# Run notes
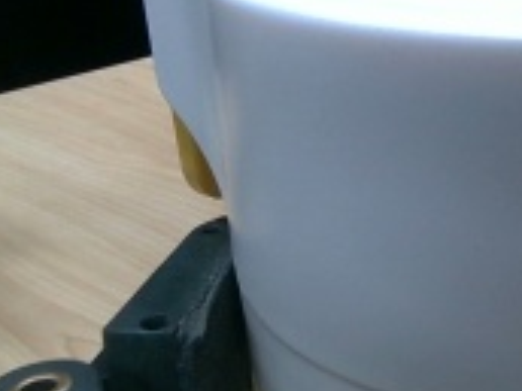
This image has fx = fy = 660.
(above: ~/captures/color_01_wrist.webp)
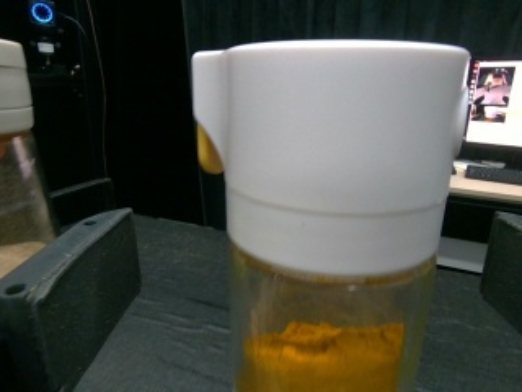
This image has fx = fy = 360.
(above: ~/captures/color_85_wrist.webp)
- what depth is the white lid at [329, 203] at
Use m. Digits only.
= 0.072
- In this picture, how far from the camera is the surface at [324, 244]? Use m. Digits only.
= 0.074
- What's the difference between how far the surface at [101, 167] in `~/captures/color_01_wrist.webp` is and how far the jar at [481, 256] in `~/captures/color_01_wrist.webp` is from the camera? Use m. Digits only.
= 0.326
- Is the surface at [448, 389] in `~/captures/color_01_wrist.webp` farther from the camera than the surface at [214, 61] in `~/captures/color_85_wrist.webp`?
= No.
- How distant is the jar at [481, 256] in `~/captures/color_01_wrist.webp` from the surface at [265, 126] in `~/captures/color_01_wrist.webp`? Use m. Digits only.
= 0.022
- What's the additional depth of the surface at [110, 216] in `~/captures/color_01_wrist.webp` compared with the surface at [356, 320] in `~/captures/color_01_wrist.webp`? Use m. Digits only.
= 0.269
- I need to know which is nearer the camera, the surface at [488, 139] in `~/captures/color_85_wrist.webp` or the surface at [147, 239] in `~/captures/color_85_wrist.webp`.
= surface at [147, 239] in `~/captures/color_85_wrist.webp`
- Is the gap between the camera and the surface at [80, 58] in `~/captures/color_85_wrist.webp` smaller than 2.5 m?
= Yes.
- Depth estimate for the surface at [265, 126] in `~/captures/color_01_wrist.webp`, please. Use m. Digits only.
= 0.059
